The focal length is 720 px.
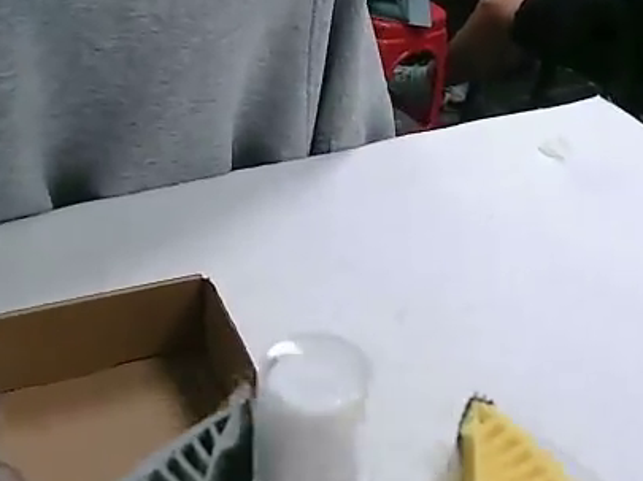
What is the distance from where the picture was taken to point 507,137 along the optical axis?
0.66m

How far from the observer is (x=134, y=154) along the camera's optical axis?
0.50 meters

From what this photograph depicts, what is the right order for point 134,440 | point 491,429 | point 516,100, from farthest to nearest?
point 516,100 > point 134,440 > point 491,429

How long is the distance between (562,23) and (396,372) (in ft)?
5.15

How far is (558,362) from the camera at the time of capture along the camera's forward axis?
0.44 m

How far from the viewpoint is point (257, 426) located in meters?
0.12

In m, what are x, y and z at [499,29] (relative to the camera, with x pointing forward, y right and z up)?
(1.927, 0.468, 0.554)

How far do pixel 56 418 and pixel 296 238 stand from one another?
8.13 inches

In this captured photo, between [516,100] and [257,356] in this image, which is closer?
[257,356]

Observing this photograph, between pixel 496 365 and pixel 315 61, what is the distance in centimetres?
25.9

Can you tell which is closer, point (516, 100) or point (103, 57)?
point (103, 57)

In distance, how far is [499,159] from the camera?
2.038 feet

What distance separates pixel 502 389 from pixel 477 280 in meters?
0.10

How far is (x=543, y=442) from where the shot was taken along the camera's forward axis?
1.269 feet

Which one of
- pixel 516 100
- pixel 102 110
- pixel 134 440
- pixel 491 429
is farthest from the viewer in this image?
pixel 516 100

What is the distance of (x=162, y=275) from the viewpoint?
1.496 ft

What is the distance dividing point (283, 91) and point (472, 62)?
163.6 cm

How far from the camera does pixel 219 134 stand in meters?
0.53

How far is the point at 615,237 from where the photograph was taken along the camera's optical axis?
0.55m

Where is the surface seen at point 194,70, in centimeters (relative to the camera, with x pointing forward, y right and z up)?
(47.4, -8.3, 11.1)

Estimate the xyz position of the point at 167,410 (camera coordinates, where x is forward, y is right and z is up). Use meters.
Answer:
(0.369, -0.080, -0.089)

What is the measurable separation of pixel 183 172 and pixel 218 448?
0.44m
